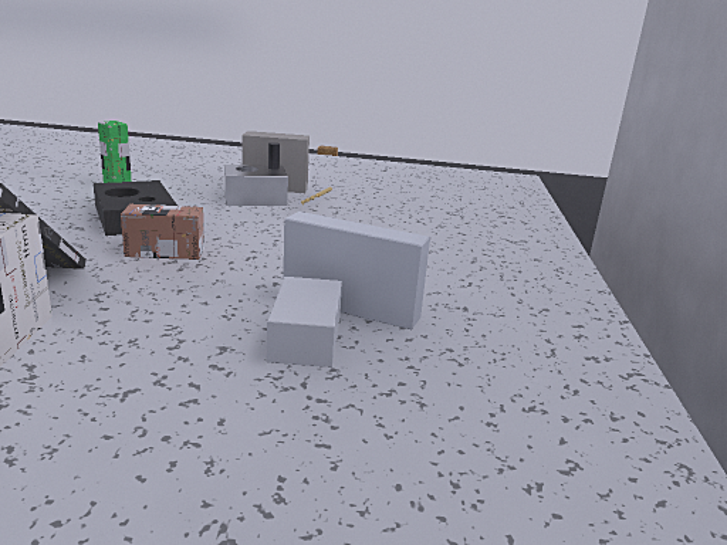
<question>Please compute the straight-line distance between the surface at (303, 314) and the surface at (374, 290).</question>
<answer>65 mm</answer>
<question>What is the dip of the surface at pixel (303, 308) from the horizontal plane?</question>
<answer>0°</answer>
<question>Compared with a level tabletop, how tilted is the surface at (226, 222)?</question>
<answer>0°</answer>
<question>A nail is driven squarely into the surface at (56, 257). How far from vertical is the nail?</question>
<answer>41°</answer>
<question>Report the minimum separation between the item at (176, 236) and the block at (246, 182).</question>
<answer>123 mm</answer>
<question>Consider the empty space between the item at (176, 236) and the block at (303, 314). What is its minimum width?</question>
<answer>111 mm</answer>
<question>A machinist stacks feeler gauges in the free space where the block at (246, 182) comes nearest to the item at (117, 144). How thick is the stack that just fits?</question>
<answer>98 mm</answer>
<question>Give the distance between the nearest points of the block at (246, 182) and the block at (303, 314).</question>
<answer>243 mm</answer>
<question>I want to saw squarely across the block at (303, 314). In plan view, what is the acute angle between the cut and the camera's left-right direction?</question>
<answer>0°</answer>
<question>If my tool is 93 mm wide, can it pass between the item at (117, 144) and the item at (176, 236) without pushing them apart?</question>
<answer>yes</answer>
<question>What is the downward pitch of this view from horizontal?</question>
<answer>23°</answer>
